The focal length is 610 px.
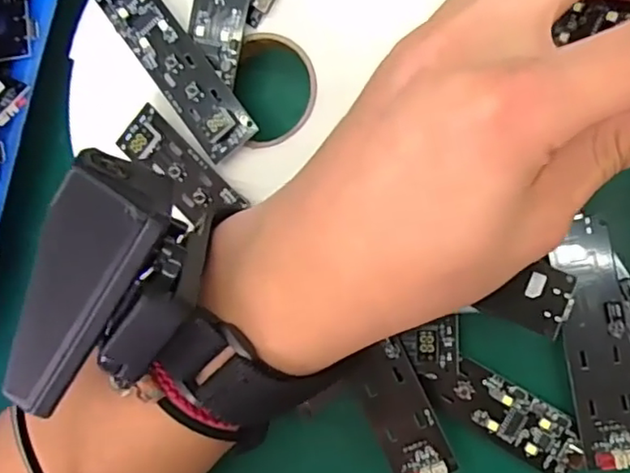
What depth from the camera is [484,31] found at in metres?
0.154

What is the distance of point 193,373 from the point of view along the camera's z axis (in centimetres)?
18.6

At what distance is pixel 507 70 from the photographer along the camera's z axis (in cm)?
14.3

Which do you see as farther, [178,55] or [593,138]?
[178,55]

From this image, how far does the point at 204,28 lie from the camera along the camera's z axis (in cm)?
24.7

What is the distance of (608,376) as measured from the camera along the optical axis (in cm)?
22.1

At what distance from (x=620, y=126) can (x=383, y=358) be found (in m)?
0.119

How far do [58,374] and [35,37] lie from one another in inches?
5.98

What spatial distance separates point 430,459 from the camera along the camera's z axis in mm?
228

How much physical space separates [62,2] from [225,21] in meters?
0.072

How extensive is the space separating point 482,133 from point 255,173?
12.3cm

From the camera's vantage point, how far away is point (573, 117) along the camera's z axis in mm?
139

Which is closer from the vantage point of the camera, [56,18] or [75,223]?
[75,223]

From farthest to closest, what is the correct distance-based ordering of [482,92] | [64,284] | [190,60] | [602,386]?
[190,60]
[602,386]
[64,284]
[482,92]

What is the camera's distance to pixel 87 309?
16.4 centimetres

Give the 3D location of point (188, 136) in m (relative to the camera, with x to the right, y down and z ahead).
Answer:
(-0.051, -0.041, 0.249)

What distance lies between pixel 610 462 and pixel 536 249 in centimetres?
10.4

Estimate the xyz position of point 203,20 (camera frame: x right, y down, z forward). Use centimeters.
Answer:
(-4.5, -8.8, 24.6)

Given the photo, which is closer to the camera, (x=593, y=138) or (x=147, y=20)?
(x=593, y=138)

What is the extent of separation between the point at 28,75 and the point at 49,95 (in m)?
0.011

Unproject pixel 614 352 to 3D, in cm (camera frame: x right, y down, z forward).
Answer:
(11.0, 4.3, 22.0)

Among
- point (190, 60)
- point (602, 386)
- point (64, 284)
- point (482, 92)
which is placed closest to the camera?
point (482, 92)

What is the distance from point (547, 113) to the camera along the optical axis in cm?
13.9
